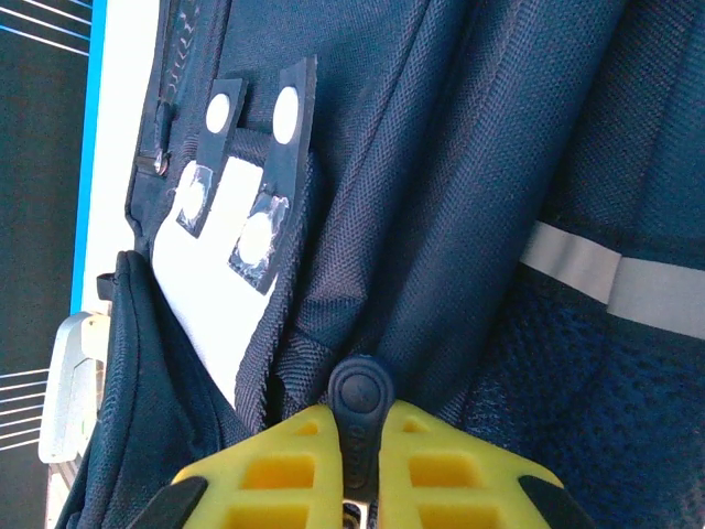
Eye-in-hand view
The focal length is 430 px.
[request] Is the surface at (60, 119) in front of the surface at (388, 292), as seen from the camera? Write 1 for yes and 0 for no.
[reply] 0
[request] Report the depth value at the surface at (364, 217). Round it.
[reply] approximately 9 centimetres
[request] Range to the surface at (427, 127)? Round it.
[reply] approximately 8 centimetres
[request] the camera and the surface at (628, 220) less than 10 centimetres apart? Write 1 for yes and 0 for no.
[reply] 1
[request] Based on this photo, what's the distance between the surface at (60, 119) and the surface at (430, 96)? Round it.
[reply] approximately 59 centimetres
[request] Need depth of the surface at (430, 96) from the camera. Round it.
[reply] approximately 8 centimetres
